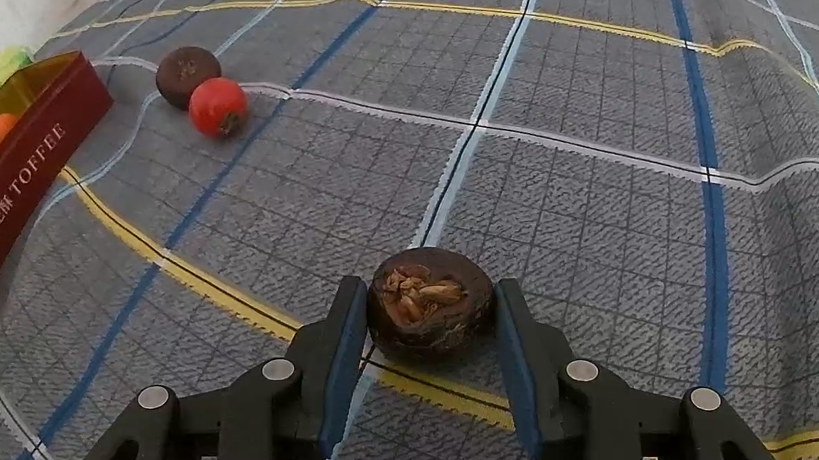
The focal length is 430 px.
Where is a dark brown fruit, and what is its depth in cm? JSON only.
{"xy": [431, 298], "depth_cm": 11.1}
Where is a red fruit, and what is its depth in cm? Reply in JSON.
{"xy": [216, 106], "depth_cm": 19.0}
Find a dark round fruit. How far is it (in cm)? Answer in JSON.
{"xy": [190, 65], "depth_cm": 22.1}
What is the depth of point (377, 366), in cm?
12.0
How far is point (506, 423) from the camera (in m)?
0.10
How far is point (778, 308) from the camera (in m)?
0.10
